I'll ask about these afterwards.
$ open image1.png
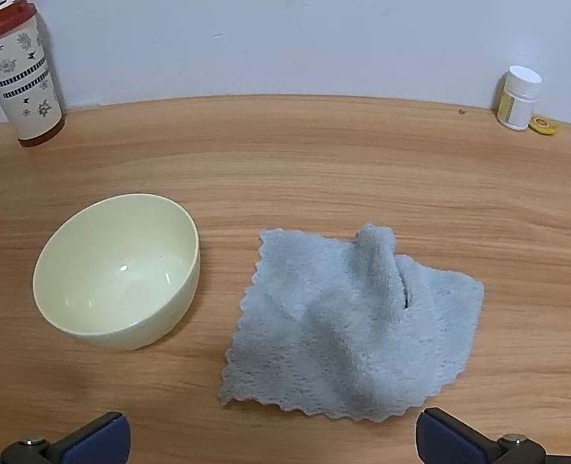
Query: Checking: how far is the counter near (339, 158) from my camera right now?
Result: 17.1 in.
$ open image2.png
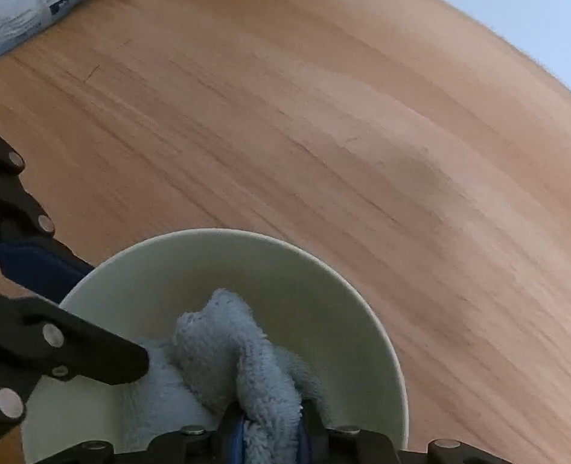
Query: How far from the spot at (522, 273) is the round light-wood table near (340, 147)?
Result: Close to 4.4 in.
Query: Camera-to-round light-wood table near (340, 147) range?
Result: Around 9.1 in.
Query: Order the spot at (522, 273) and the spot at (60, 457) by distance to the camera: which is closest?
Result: The spot at (60, 457) is nearer the lens.
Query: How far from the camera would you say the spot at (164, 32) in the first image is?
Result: Somewhere near 18.4 in.
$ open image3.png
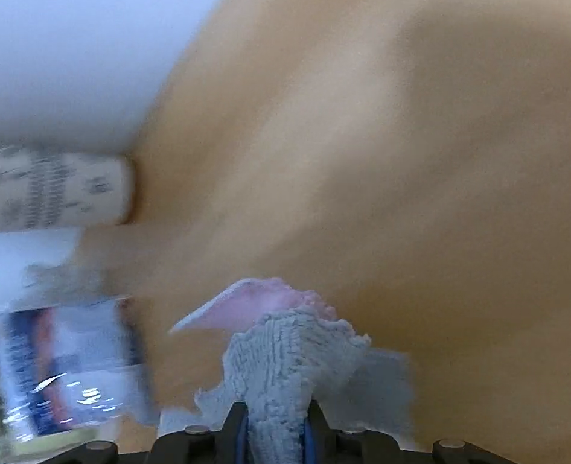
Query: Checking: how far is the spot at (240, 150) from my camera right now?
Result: Roughly 11.2 in.
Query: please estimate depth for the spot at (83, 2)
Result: Maybe 10.5 in.
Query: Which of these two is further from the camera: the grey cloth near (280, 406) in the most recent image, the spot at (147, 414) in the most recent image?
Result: The spot at (147, 414) in the most recent image sits farther back.
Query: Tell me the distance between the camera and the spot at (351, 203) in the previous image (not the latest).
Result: Approximately 8.6 in.
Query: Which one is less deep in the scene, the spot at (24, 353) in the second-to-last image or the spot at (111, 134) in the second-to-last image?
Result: It looks like the spot at (24, 353) in the second-to-last image is nearer.
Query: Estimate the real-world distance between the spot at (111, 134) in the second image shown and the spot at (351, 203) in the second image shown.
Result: About 5.2 in.
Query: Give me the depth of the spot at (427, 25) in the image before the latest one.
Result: I'd say 11.1 in.
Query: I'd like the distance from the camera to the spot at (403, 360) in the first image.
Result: I'd estimate 10.0 in.
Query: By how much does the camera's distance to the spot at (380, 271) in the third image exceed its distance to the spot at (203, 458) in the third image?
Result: Just about 4.4 in.
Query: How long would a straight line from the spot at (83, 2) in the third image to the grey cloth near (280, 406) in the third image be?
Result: roughly 11.6 in
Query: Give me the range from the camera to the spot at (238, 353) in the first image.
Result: About 11.4 in.
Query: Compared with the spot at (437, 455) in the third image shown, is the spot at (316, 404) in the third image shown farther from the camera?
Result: Yes.
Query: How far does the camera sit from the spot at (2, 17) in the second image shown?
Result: Approximately 9.6 in.
